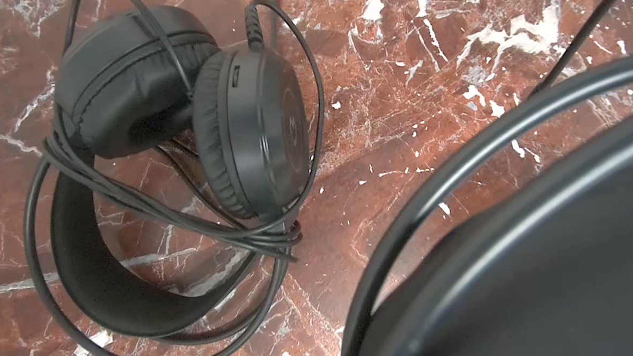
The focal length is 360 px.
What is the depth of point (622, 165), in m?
0.058
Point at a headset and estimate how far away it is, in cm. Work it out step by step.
Location: (149, 81)
Endpoints: (42, 150), (300, 206)
Span in the image = sqrt((300 - 42)**2 + (206 - 150)**2) = 264 px
True span ~ 15.7 cm
Depth = focal length * true span / span in the image = 360 * 15.7 / 264 = 21.4 cm
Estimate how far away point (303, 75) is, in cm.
29.2
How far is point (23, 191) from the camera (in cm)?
29.5
